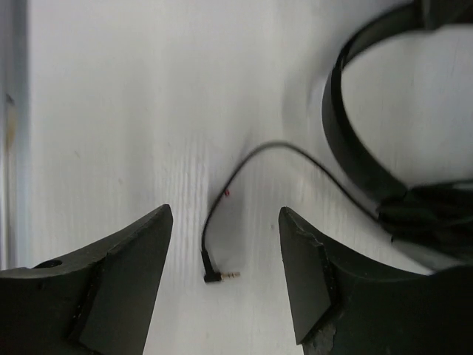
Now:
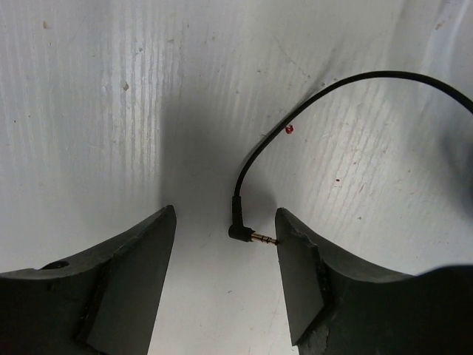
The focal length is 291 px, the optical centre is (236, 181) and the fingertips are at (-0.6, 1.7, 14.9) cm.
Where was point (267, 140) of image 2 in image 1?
[215, 206]
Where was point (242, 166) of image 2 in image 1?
[202, 228]
